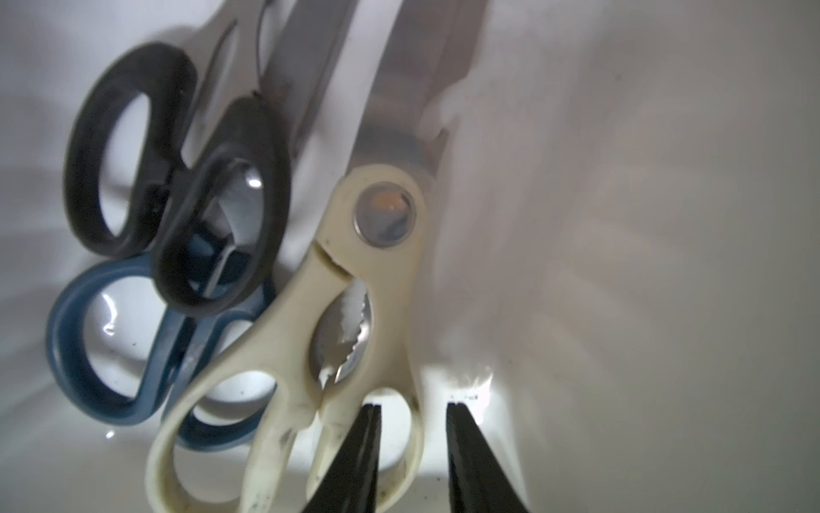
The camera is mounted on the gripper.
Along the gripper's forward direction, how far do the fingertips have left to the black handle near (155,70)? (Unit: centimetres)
1.3cm
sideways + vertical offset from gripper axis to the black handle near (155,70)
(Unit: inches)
left: 2.3in and up: 3.7in
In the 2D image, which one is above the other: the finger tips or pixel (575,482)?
the finger tips
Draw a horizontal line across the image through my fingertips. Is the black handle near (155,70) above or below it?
above
